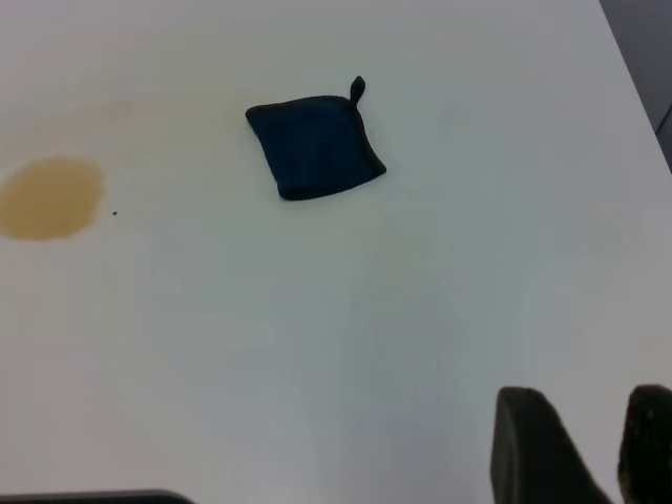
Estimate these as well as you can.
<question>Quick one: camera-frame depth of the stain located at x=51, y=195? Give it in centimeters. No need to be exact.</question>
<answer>Approx. 59 centimeters.</answer>
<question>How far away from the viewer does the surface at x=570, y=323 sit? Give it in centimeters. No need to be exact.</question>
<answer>Approx. 52 centimeters.</answer>
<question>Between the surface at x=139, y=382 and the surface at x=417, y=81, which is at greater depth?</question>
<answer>The surface at x=417, y=81.</answer>
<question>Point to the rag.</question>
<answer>x=314, y=147</answer>
